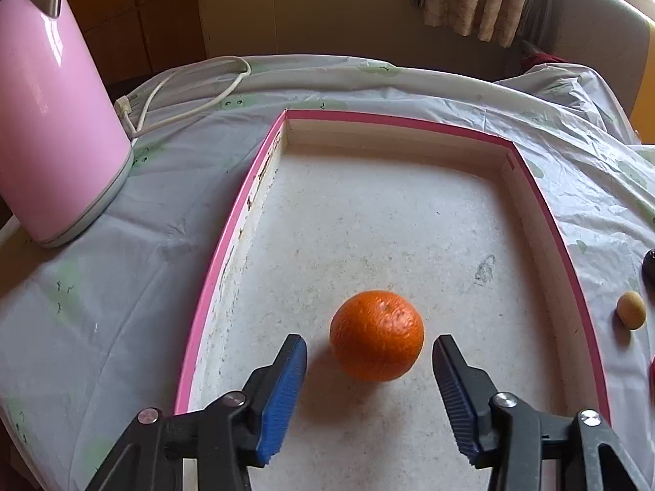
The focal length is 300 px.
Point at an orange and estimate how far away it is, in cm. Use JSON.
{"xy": [376, 335], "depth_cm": 10.9}
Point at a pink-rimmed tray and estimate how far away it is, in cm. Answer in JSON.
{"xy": [238, 211], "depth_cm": 14.9}
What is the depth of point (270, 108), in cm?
26.4
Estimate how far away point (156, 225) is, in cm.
17.9
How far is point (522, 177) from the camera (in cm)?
20.2
